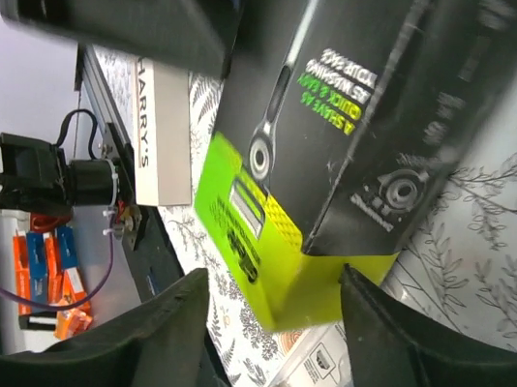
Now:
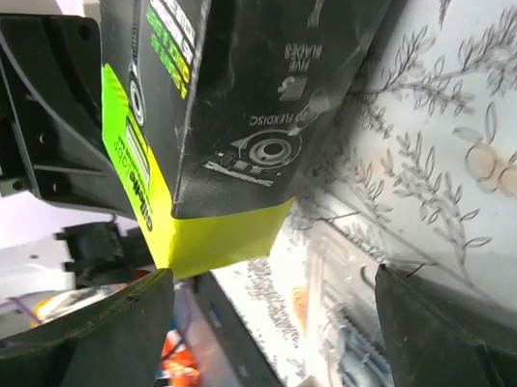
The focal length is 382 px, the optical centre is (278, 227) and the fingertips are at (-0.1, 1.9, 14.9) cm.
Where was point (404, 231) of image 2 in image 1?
[468, 329]
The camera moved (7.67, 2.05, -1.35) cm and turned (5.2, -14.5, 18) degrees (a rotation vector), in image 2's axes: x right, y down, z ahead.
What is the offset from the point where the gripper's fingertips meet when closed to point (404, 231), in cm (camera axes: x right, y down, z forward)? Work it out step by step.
Same point in image 1: (468, 329)
Lens distortion: small
Without the rotation = (468, 329) rotated by (-5.2, 14.5, -18) degrees = (651, 295)
Parallax in x = 651 − 404 = 247 px
Pixels from centre = 651 − 278 = 373 px
Depth = (focal length × move right − pixels from centre × move ahead) / parallax = (382 × 7.67 − 373 × (-1.35)) / 247 = (2929.94 − (-503.55)) / 247 = 3433.49 / 247 = 13.9 cm
Right of the camera = (x − centre x) × depth / focal length = (404 − 278) × 13.9 / 382 = 4.6 cm
Down from the camera = (y − centre y) × depth / focal length = (231 − 227) × 13.9 / 382 = 0.1 cm
Offset = (right, down, depth) − fingertips = (4.6, 0.1, 13.9) − (-0.1, 1.9, 14.9) = (4.7, -1.8, -1.0) cm
Between the fingers? no
